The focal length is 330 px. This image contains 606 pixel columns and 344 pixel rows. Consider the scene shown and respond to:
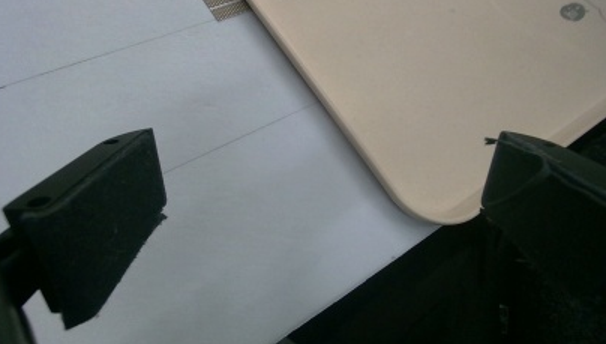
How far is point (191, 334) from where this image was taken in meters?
0.152

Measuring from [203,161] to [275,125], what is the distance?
0.049m

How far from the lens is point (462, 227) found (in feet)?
0.642

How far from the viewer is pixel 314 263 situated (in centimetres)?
17.4

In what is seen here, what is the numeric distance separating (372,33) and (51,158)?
22.2 cm

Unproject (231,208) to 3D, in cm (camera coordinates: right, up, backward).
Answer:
(-3.9, -2.0, -17.9)

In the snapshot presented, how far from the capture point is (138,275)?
0.519ft

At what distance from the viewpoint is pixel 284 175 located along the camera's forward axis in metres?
0.191

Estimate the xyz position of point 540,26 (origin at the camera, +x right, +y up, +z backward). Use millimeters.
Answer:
(203, 124, -277)

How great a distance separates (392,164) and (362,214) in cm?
3.8

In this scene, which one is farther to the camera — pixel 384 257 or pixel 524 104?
pixel 524 104

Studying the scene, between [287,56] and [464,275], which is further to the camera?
[287,56]

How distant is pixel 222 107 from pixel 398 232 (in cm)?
13.0

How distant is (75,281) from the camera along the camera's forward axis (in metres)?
0.061

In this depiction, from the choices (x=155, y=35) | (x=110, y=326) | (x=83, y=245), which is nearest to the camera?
(x=83, y=245)

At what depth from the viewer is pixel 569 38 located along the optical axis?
0.905 ft

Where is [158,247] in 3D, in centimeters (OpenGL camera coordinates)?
(-7.4, -3.8, -16.5)

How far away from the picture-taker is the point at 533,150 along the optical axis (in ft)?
0.241

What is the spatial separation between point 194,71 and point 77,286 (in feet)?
0.572

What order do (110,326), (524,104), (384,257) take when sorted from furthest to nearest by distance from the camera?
(524,104) > (384,257) > (110,326)

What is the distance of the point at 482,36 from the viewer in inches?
10.25

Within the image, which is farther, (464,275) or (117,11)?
(117,11)

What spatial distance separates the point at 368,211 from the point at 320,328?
2.71 inches
